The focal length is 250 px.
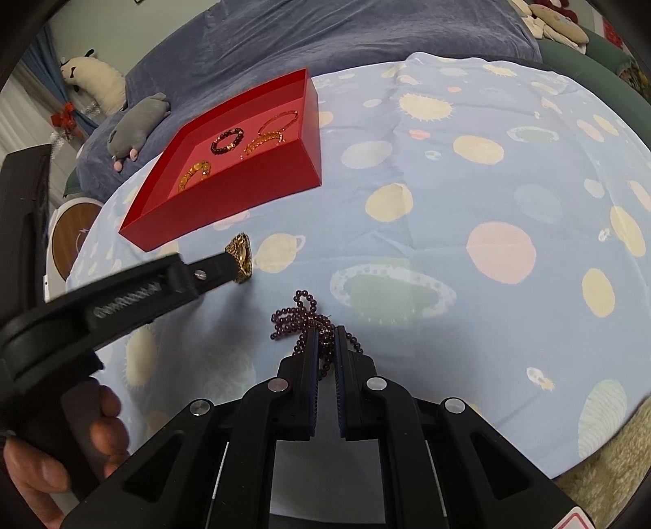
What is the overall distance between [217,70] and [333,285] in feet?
4.521

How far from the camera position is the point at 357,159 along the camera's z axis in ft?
0.671

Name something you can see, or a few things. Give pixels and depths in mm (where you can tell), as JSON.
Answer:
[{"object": "tray", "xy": [243, 191], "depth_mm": 198}, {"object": "watch", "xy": [240, 257]}, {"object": "counter", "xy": [447, 195], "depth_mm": 158}, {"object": "purple bead strand", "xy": [299, 318]}]

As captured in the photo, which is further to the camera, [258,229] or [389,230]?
[258,229]

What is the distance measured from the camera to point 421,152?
0.185m

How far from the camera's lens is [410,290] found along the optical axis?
0.137 m

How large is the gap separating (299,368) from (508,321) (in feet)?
0.363

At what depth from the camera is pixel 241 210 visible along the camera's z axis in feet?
0.717

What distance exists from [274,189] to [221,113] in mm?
266

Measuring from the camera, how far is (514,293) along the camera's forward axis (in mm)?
114

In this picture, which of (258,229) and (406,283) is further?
(258,229)

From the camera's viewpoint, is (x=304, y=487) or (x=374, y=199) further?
(x=374, y=199)

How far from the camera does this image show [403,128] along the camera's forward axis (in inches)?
8.05

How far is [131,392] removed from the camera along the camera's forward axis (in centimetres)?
16.7

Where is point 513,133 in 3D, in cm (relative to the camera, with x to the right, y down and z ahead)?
(18.2, -13.7, 16.7)

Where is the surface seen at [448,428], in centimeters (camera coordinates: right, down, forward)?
(3.5, 4.4, 5.6)

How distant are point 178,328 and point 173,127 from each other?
1.026m

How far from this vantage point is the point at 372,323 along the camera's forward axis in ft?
0.445
